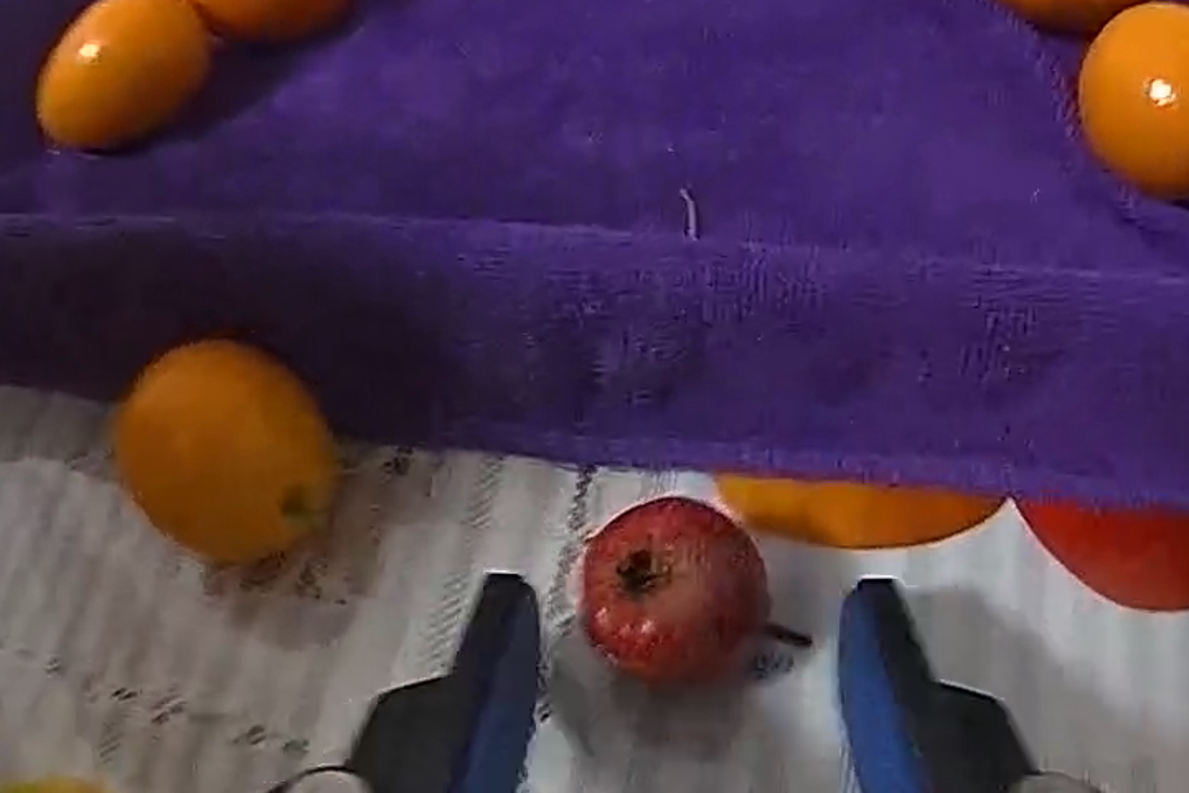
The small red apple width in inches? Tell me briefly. Somewhere near 0.9 in.
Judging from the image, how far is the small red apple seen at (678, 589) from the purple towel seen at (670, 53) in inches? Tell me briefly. Roughly 4.6 in in a straight line.
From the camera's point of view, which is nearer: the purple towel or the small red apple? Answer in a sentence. The nearer one is the small red apple.
